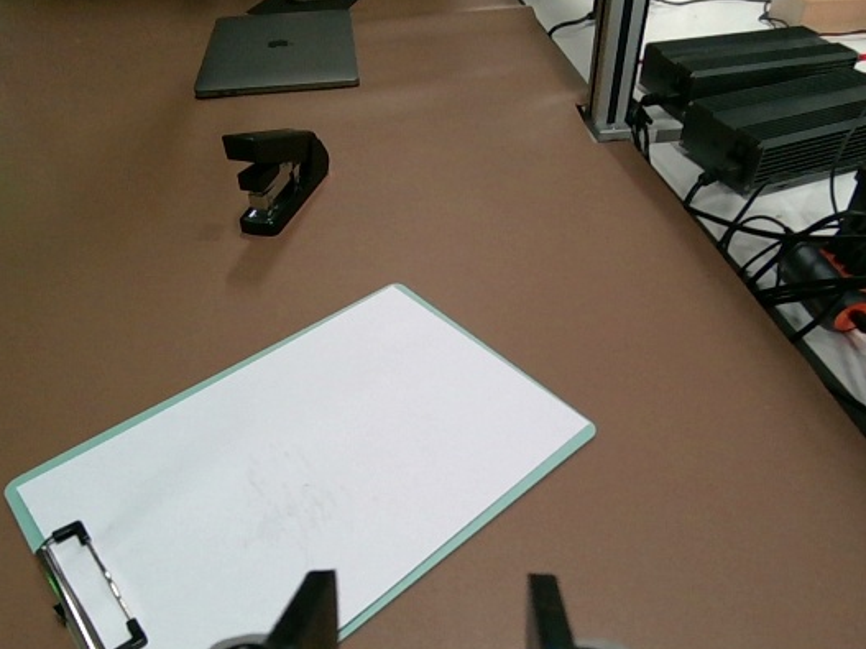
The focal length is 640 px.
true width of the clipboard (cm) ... 31
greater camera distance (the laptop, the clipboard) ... laptop
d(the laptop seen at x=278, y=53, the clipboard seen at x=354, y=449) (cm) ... 75
